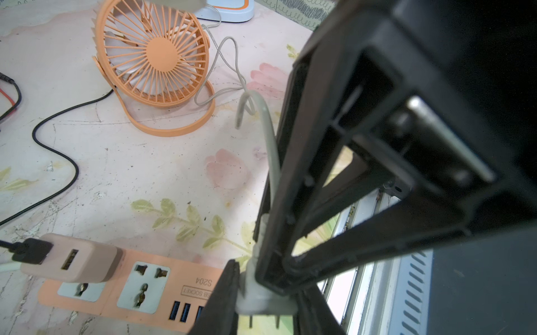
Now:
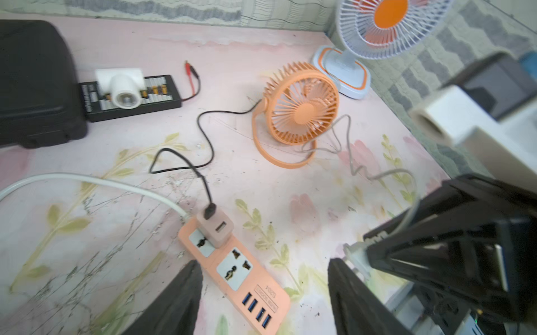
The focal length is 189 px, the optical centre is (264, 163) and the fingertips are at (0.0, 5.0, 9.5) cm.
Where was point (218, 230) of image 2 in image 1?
[66, 266]
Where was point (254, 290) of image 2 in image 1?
[180, 294]
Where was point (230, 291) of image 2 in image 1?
[147, 318]
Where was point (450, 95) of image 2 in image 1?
out of view
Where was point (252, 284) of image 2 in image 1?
[177, 288]
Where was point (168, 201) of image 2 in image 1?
[16, 265]
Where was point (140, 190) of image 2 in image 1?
out of view
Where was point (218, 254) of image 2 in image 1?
[113, 285]
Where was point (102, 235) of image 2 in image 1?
out of view
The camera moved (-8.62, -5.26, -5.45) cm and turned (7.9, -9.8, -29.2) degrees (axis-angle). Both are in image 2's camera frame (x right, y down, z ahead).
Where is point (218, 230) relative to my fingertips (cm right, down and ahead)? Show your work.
Match in image 1: (66, 266)
Lens distortion: small
Corrected for the turn = (66, 266) rotated by (-7.9, 9.8, 29.2) degrees = (90, 188)
Disparity in x = 90 - 218 = -128 px
Pixels from centre = 90 - 264 = -174 px
Depth = (focal length * move right - pixels from centre * move ahead) / disparity = (189 * (-8.62) - (-174) * (-5.45)) / (-128) = (-1629.18 - 948.3) / (-128) = -2577.48 / (-128) = 20.1 cm
Right of the camera: about -5.0 cm
Down from the camera: about 6.7 cm
Offset = (right, down, depth) - fingertips = (-5.0, 6.7, 20.1) - (0.0, 5.0, 9.5) = (-5.0, 1.7, 10.6) cm
If I closed now, would that point be between the fingertips? no
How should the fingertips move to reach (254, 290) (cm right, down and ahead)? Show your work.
Match in image 1: (180, 294)
Lens distortion: small
Corrected for the turn = (180, 294) rotated by (-7.9, 9.8, 29.2) degrees = (151, 269)
Disparity in x = 151 - 254 = -103 px
Pixels from centre = 151 - 264 = -113 px
Depth = (focal length * move right - pixels from centre * move ahead) / disparity = (189 * (-8.62) - (-113) * (-5.45)) / (-103) = (-1629.18 - 615.85) / (-103) = -2245.03 / (-103) = 21.8 cm
Right of the camera: about -1.2 cm
Down from the camera: about 13.8 cm
Offset = (right, down, depth) - fingertips = (-1.2, 13.8, 21.8) - (0.0, 5.0, 9.5) = (-1.2, 8.8, 12.3) cm
If I closed now, would that point be between the fingertips? no
